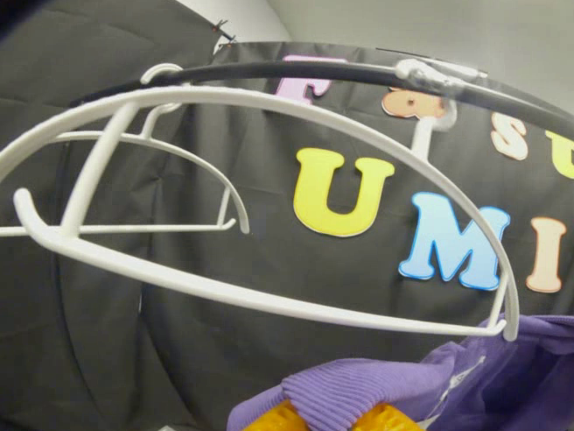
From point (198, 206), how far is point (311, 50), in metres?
0.891
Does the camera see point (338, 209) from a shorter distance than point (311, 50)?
yes
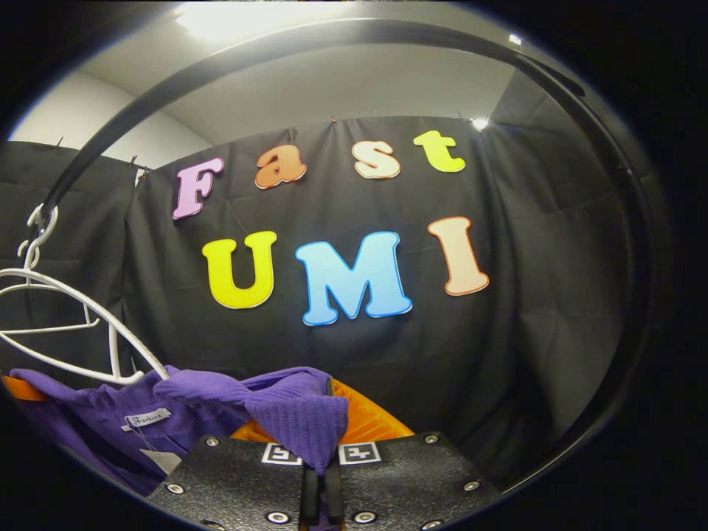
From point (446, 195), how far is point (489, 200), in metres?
0.190
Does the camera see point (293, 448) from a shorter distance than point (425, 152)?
yes
